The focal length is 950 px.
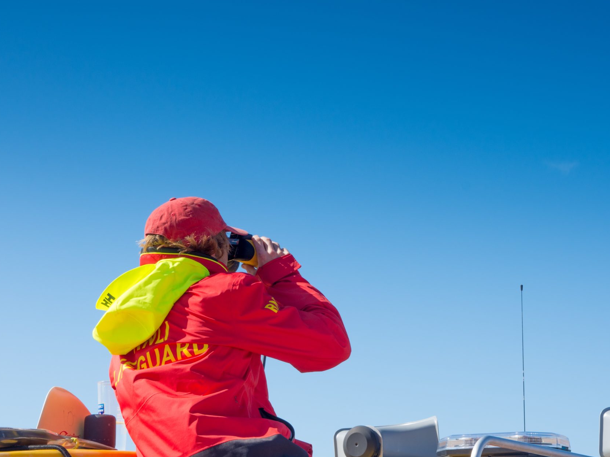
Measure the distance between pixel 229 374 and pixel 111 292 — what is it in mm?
706

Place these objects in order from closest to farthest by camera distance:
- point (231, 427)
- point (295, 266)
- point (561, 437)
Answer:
point (231, 427) → point (295, 266) → point (561, 437)

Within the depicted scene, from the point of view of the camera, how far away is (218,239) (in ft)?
15.2

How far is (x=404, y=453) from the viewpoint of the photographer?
297 inches

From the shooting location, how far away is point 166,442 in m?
4.04

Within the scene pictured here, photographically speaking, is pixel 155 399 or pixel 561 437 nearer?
pixel 155 399

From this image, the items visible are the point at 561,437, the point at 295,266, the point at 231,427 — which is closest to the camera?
the point at 231,427

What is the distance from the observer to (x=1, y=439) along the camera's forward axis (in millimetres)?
4141

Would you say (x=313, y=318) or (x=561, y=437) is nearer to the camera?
(x=313, y=318)

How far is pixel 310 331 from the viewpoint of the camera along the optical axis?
4.28 meters

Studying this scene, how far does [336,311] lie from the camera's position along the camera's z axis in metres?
4.54

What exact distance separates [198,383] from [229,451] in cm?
35

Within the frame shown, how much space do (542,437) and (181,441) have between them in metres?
2.52

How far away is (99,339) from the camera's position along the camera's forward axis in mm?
4306

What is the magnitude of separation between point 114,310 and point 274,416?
0.85m

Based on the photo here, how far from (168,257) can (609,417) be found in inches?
146

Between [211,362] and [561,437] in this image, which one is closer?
[211,362]

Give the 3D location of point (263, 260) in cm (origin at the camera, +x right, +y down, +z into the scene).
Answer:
(-21, 16, 481)

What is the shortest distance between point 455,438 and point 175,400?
7.74ft

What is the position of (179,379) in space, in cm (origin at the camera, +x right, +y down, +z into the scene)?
(-54, 65, 414)

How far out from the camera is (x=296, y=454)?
4.01 m

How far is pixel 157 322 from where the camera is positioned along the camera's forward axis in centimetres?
423

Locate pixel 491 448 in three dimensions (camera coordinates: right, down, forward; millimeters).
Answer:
(1168, 1381, 5931)
